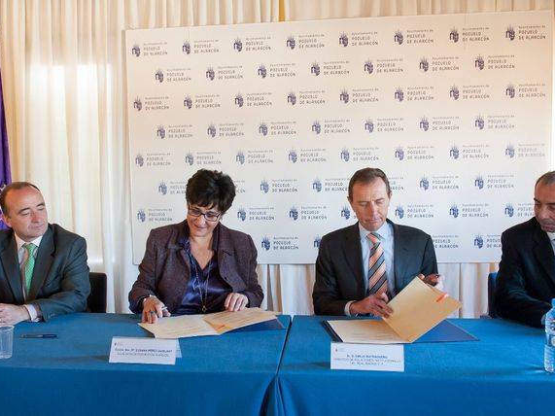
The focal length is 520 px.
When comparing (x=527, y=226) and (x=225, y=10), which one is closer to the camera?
(x=527, y=226)

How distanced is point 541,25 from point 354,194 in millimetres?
2490

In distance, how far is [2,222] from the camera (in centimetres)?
406

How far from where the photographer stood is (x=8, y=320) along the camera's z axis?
2.19 metres

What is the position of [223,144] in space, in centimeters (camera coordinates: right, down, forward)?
(-45, -52, 422)

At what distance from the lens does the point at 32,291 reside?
8.50 ft

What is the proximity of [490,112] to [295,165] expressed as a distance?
61.6 inches

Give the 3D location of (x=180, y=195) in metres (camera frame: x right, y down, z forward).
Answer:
(-0.81, -0.10, 4.28)

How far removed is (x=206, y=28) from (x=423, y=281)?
116 inches

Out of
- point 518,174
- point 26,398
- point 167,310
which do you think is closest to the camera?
point 26,398

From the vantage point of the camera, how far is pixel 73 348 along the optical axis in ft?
6.25

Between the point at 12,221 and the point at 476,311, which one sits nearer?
the point at 12,221

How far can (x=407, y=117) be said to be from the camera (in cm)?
407

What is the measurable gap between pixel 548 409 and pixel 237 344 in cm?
103

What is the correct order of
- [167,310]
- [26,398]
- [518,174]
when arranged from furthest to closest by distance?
[518,174] > [167,310] > [26,398]

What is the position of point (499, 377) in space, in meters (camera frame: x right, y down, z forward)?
(0.67, 0.51, 1.56)

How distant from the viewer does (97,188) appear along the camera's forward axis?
175 inches

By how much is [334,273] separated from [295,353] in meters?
0.95

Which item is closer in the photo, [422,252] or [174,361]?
[174,361]

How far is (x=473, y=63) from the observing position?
400 cm

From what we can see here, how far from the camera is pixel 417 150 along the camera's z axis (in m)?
4.08

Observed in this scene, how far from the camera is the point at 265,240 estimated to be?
425cm

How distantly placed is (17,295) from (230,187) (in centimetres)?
121
